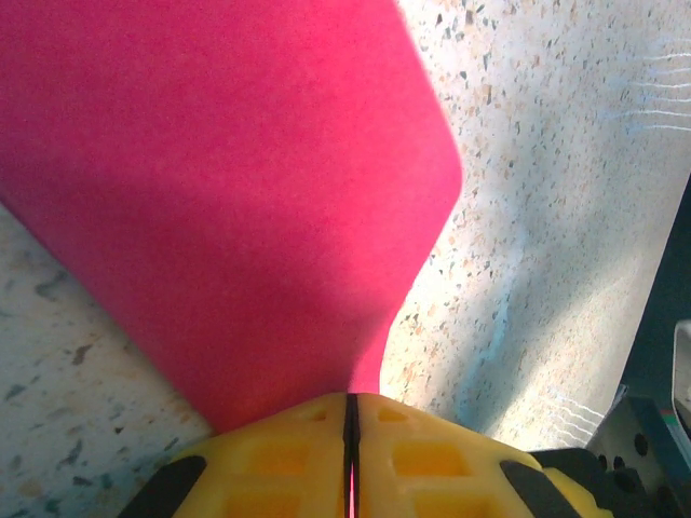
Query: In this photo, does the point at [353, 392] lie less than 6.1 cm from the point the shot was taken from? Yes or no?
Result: no
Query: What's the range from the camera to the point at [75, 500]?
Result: 5.7 cm
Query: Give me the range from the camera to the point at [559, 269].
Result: 19.5 cm
